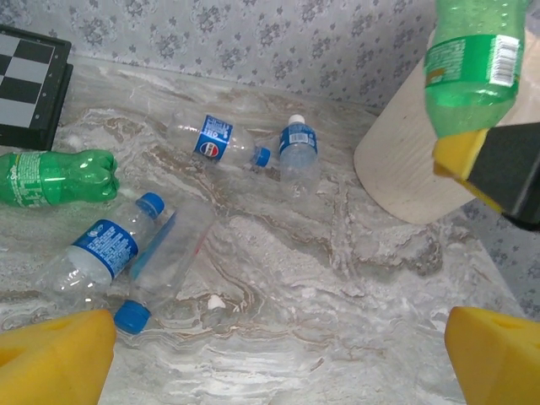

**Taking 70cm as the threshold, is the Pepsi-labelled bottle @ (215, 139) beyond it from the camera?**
No

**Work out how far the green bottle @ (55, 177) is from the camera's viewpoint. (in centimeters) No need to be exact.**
The camera depth at the green bottle @ (55, 177) is 35cm.

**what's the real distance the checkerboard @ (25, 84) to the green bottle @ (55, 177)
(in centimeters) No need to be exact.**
The green bottle @ (55, 177) lies at a distance from the checkerboard @ (25, 84) of about 16cm.

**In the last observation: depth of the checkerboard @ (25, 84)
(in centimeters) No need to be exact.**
The checkerboard @ (25, 84) has a depth from the camera of 41cm.

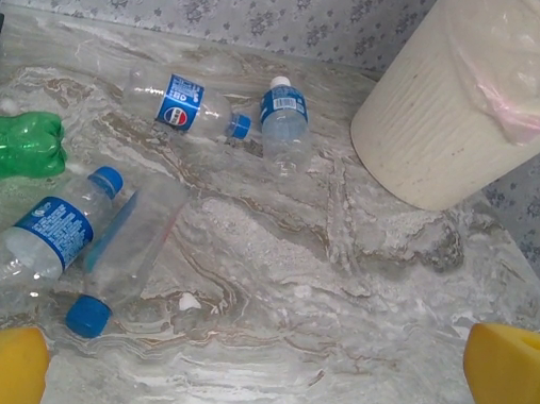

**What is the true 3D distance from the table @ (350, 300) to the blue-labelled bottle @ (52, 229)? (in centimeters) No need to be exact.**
Taking depth into account, the table @ (350, 300) and the blue-labelled bottle @ (52, 229) are 33cm apart.

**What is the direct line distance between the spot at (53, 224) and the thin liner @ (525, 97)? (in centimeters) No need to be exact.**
distance from the spot at (53, 224) to the thin liner @ (525, 97) is roughly 50cm

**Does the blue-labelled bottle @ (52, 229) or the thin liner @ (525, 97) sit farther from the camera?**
Of the blue-labelled bottle @ (52, 229) and the thin liner @ (525, 97), the one farther from the camera is the thin liner.

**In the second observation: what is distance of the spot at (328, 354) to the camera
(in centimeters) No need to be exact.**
The estimated depth of the spot at (328, 354) from the camera is 44cm.

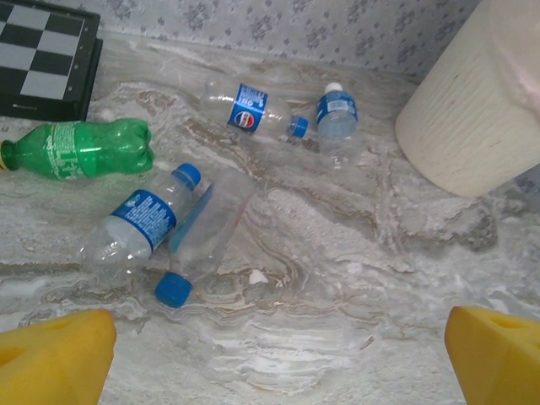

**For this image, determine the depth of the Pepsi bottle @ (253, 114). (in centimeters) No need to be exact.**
Measured from the camera, the Pepsi bottle @ (253, 114) is 46cm away.

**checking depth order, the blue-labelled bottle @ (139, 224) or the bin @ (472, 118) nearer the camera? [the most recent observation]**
Comparing the blue-labelled bottle @ (139, 224) with the bin @ (472, 118), the nearer to the camera is the blue-labelled bottle.

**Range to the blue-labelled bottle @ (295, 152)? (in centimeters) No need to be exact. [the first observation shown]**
The distance between the lens and the blue-labelled bottle @ (295, 152) is 53cm.

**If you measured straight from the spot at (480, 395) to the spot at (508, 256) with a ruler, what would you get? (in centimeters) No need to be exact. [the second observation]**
The estimated distance from the spot at (508, 256) to the spot at (480, 395) is 68cm.

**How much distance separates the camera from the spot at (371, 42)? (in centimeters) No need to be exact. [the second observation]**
The distance from the camera to the spot at (371, 42) is 82cm.

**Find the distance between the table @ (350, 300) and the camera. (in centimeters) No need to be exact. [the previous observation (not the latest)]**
The camera depth at the table @ (350, 300) is 49cm.

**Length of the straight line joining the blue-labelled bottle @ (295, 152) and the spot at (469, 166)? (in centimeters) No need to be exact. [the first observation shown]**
The real-world distance between the blue-labelled bottle @ (295, 152) and the spot at (469, 166) is approximately 34cm.

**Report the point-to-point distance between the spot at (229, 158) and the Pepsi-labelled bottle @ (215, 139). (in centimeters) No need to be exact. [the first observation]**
The estimated distance from the Pepsi-labelled bottle @ (215, 139) to the spot at (229, 158) is 4cm.

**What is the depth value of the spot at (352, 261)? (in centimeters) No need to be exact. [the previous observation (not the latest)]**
Relative to the camera, the spot at (352, 261) sits at a depth of 53cm.

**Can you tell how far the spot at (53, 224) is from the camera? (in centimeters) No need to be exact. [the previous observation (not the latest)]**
The distance between the lens and the spot at (53, 224) is 33cm.

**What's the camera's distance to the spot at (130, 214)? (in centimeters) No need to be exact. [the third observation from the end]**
Relative to the camera, the spot at (130, 214) sits at a depth of 36cm.

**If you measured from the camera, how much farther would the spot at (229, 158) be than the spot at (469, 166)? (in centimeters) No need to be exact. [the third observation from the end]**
Relative to the camera, the spot at (229, 158) is deeper than the spot at (469, 166) by 29cm.

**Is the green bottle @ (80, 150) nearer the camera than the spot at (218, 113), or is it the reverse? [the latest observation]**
Comparing how far the green bottle @ (80, 150) and the spot at (218, 113) are from the camera, the nearer is the green bottle @ (80, 150).

